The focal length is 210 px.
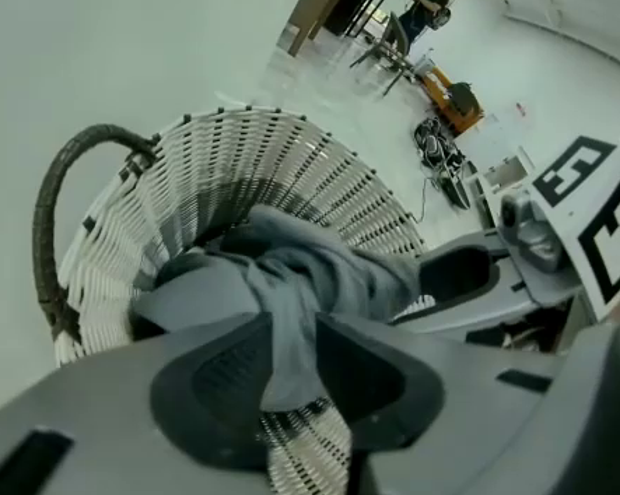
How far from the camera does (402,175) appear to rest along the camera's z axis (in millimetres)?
1205

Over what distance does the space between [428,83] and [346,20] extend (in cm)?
201.0

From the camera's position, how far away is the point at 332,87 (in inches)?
46.12

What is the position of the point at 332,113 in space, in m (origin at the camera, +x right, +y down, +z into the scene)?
(0.139, -0.752, 1.039)

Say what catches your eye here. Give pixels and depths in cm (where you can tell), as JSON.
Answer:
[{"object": "cloth", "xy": [298, 274]}, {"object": "basket", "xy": [269, 153], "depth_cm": 29.5}]

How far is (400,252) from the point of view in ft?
0.998

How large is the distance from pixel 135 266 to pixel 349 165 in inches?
12.16

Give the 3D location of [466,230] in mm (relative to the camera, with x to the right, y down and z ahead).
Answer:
(1266, -99, 1505)

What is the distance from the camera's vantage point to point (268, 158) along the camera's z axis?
30.5cm

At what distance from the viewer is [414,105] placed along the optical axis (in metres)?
2.105

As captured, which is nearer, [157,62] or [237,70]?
[157,62]

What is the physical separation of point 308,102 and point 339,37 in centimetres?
214.3

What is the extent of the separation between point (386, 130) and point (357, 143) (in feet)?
1.581

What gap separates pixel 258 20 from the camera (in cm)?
28.7

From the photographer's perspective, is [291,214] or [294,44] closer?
[291,214]

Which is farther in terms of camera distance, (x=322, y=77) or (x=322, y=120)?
(x=322, y=77)

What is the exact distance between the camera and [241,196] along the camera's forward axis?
37.2 centimetres

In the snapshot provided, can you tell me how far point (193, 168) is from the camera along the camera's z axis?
219 mm
